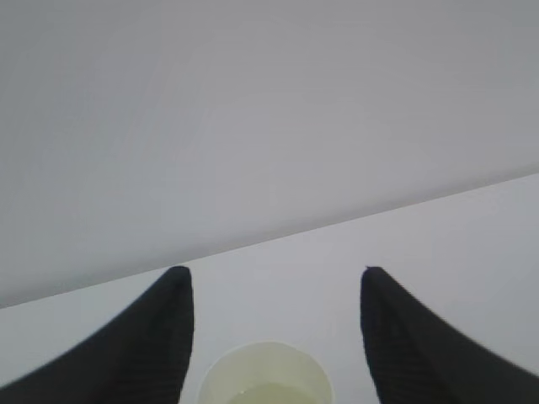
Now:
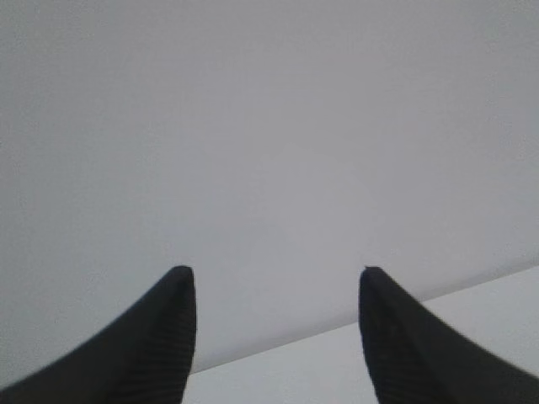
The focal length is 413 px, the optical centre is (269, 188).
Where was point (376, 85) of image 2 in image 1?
out of view
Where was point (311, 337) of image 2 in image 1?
[220, 253]
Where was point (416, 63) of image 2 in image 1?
out of view
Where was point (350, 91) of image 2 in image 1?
out of view
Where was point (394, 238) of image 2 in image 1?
[333, 135]
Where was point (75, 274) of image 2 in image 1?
out of view
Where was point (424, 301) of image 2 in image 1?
[359, 217]
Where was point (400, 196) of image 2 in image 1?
[347, 77]
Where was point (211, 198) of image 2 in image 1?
[84, 37]
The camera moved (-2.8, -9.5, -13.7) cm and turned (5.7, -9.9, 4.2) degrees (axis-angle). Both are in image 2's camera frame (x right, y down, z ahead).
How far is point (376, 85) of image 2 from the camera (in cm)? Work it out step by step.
Same point in image 1: out of view, so can't triangulate
Depth by eye ~ 51.7 cm
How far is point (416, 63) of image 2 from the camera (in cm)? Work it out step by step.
Same point in image 1: out of view, so can't triangulate
Depth by eye ~ 51.5 cm
